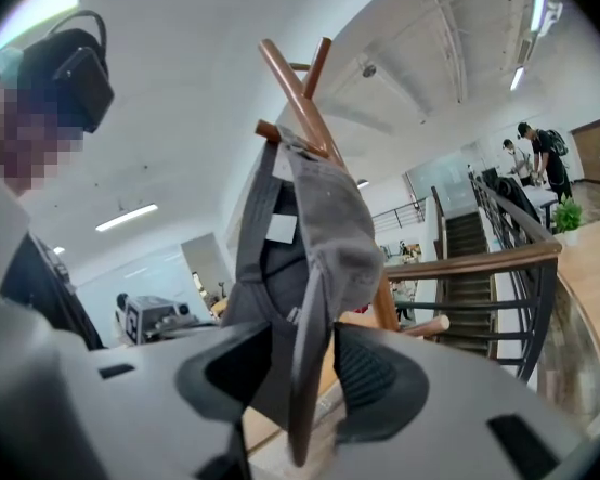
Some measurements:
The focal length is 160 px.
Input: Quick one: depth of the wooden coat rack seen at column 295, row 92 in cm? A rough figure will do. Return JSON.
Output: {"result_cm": 21}
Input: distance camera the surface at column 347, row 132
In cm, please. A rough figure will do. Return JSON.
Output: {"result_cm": 410}
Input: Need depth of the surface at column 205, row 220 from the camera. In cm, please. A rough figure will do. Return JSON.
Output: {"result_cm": 382}
